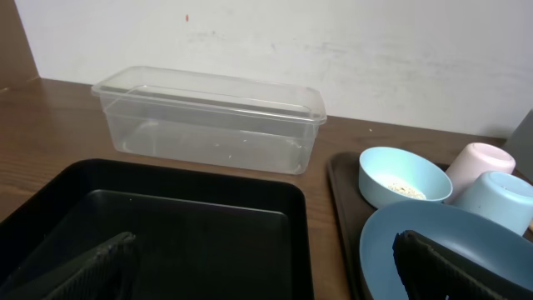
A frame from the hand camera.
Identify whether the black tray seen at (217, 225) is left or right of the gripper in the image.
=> left
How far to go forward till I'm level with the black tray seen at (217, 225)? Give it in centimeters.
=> 16.5 cm
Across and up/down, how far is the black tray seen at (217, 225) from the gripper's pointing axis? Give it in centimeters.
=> left by 5.7 cm; down by 13.7 cm
